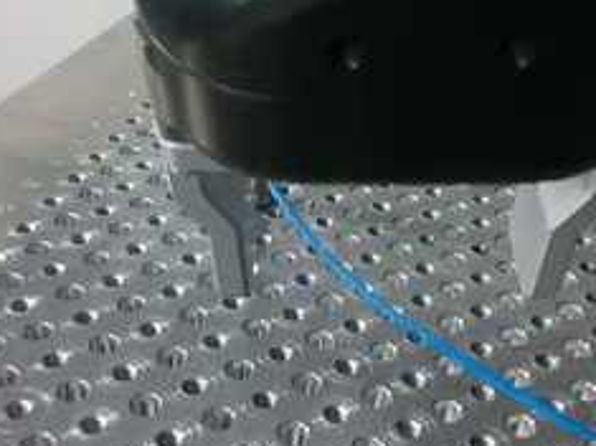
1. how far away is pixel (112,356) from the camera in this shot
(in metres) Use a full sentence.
In camera coordinates, pixel (112,356) has a depth of 0.221 metres.
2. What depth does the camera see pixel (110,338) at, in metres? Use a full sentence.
The camera is separated from pixel (110,338) by 0.229 metres.
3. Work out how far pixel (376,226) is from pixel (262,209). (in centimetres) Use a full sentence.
Pixel (376,226) and pixel (262,209) are 4.5 centimetres apart.
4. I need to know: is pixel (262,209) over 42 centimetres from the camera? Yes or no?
no
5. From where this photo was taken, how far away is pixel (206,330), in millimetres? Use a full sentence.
The camera sees pixel (206,330) at a depth of 234 millimetres.
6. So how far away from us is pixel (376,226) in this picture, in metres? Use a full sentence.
Pixel (376,226) lies at roughly 0.295 metres from the camera.
